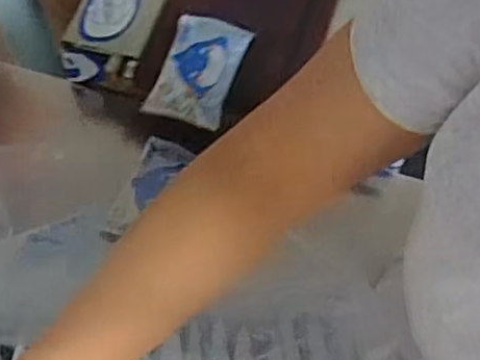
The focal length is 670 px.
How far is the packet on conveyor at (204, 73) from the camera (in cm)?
76.9
